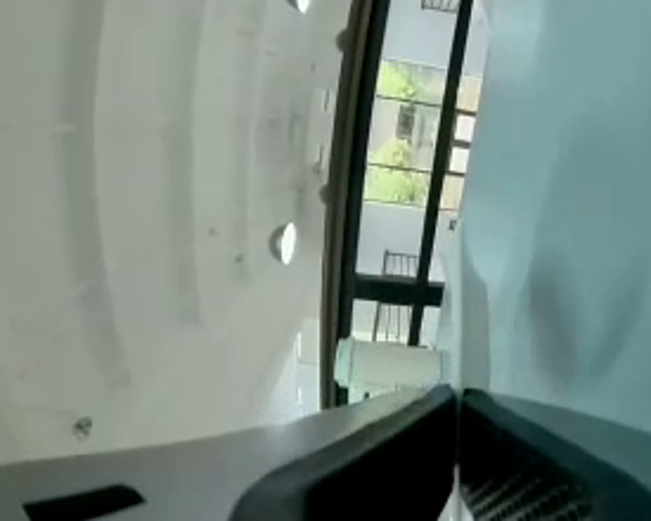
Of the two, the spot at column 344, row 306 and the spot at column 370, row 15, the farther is the spot at column 344, row 306.
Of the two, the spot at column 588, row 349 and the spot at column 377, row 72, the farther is the spot at column 377, row 72.
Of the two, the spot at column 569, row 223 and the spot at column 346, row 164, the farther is the spot at column 346, row 164.
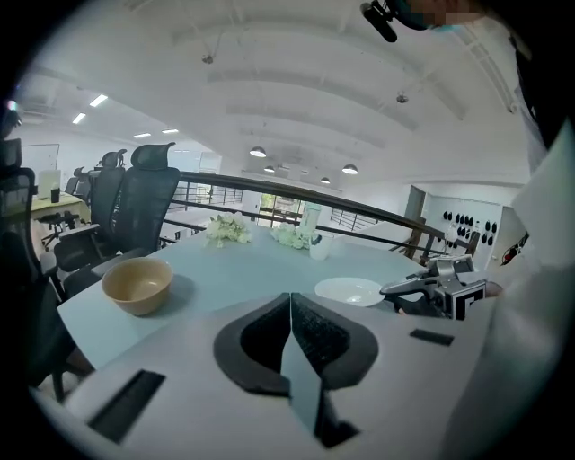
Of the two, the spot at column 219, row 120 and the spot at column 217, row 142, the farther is the spot at column 217, row 142.
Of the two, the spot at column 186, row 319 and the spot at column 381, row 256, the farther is the spot at column 381, row 256.
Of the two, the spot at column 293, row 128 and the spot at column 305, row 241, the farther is the spot at column 293, row 128.
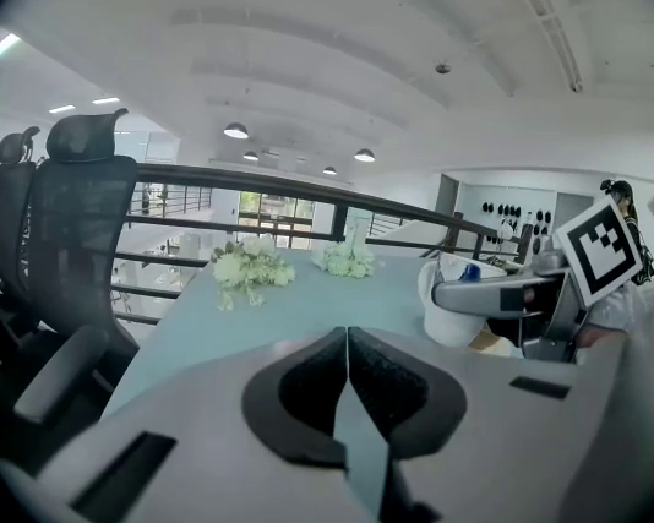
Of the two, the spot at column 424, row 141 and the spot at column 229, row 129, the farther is the spot at column 424, row 141.
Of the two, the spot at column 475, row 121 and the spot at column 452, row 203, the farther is the spot at column 452, row 203.
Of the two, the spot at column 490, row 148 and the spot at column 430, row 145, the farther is the spot at column 430, row 145.
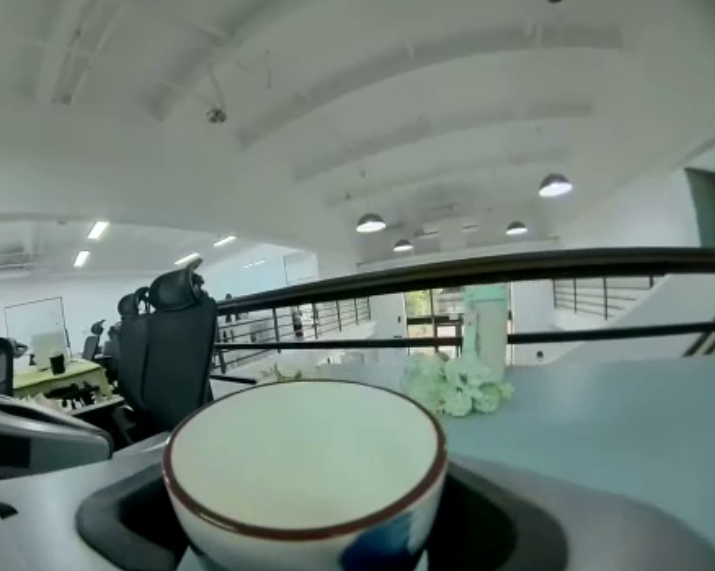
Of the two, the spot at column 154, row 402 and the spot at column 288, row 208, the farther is the spot at column 288, row 208.
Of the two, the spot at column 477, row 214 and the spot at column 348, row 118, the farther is the spot at column 477, row 214.
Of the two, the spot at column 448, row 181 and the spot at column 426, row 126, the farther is the spot at column 448, row 181.
